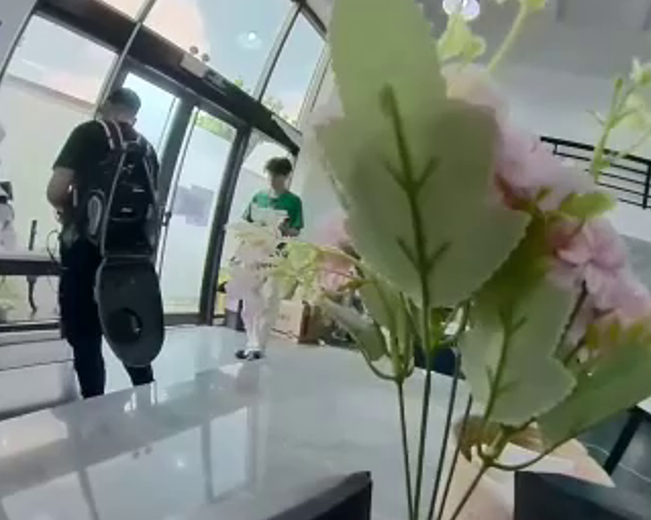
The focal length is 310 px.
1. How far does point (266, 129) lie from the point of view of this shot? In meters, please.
Somewhere near 4.373 meters.
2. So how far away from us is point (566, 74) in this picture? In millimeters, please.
Looks like 3931 millimeters.
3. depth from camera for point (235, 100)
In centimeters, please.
It's roughly 386.6 centimeters from the lens.
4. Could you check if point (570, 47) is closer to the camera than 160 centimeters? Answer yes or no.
No.
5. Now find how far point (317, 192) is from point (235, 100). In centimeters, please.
approx 179.7 centimeters
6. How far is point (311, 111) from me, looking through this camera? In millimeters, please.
Estimated at 5042 millimeters.
